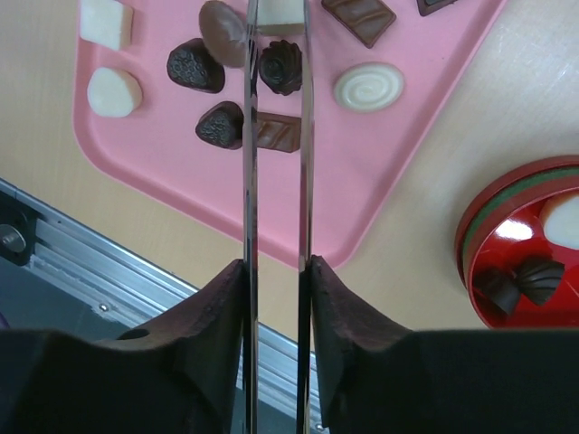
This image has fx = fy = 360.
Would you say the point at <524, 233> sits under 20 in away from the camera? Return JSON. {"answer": true}
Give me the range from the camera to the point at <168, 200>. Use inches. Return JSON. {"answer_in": 10.5}
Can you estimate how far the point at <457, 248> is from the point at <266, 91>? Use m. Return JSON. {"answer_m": 0.153}
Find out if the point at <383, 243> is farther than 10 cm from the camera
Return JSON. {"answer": true}
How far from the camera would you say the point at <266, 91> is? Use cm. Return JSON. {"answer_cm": 21.8}
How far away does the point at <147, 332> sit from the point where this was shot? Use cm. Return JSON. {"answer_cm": 7.5}
